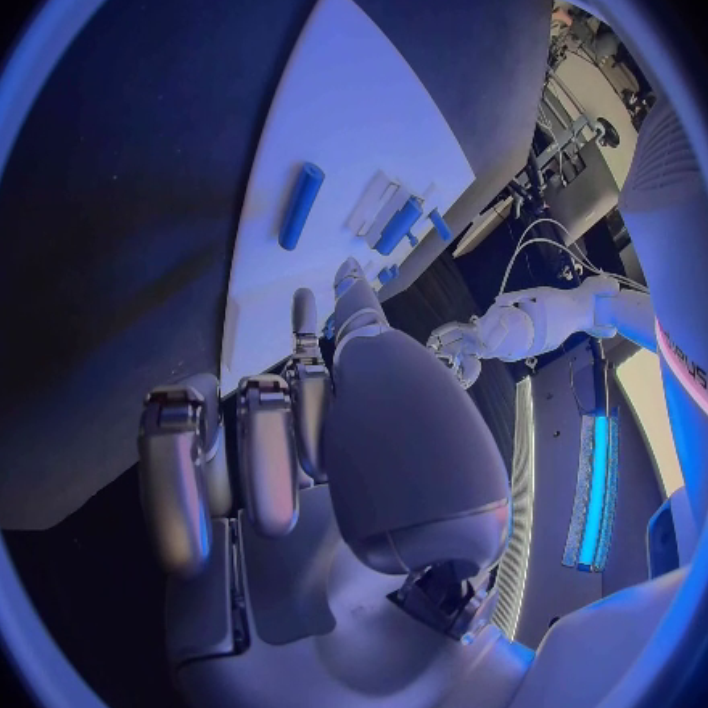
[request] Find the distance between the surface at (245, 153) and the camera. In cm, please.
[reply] The surface at (245, 153) sits about 8.2cm away.
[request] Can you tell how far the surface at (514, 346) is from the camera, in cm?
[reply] About 34.1cm from the camera.
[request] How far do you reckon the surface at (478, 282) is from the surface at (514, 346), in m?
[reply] They're about 2.796m apart.
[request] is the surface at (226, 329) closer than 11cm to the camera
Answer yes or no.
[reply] no
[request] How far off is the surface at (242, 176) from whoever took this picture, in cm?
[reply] Somewhere near 9.1cm.
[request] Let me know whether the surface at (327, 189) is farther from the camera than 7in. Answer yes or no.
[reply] no
